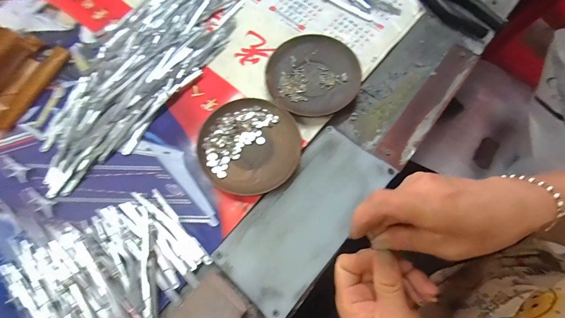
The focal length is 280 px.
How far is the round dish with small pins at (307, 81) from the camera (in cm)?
35.4
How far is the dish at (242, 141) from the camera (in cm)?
32.4
